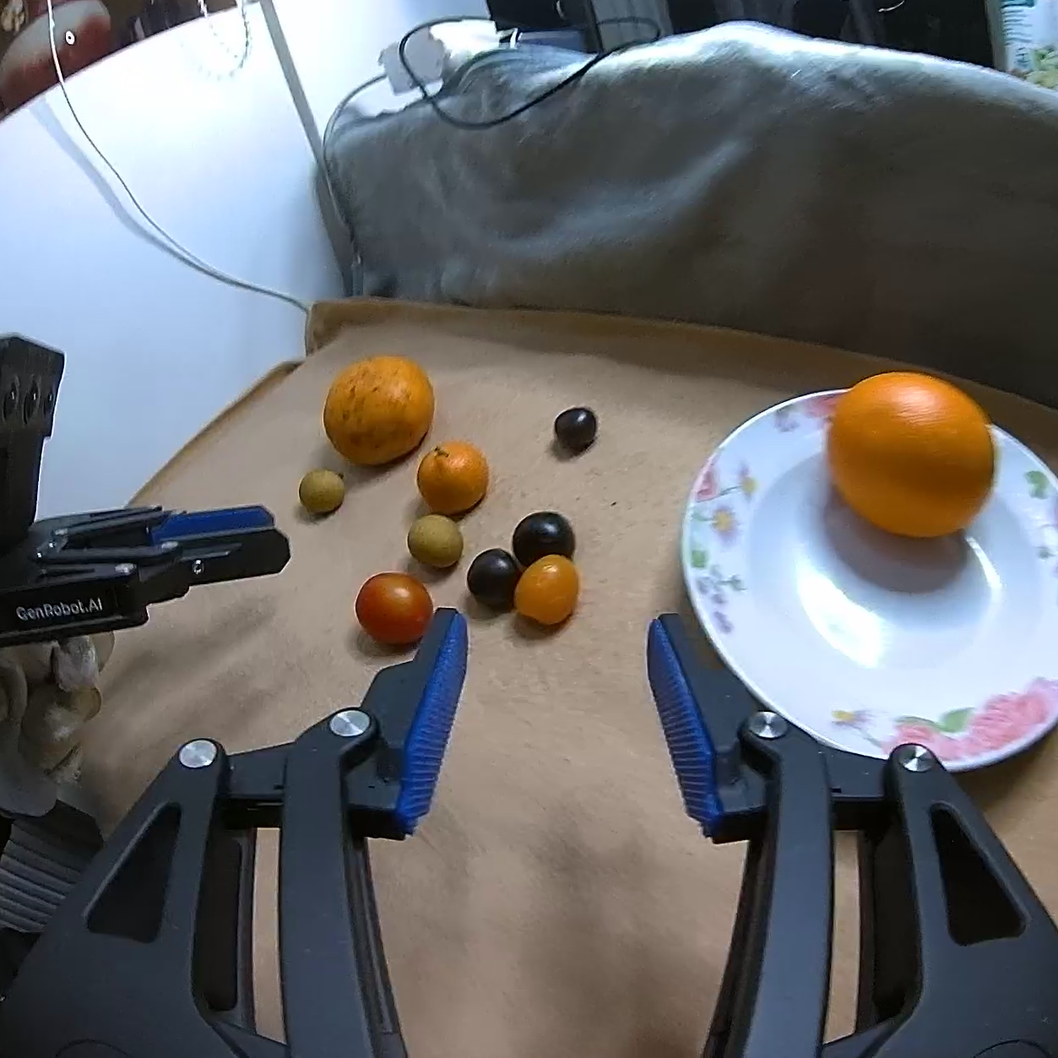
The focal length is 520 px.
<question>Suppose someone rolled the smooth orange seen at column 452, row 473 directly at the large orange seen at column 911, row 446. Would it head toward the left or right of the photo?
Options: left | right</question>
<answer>right</answer>
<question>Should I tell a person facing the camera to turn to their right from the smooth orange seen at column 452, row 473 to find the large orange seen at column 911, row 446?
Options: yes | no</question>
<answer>no</answer>
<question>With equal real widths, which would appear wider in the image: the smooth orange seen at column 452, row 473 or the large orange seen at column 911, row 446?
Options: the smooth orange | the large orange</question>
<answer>the large orange</answer>
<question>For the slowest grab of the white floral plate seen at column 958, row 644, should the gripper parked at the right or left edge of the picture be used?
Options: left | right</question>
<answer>left</answer>
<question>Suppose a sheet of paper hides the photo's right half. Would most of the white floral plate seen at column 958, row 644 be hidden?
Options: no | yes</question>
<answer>yes</answer>
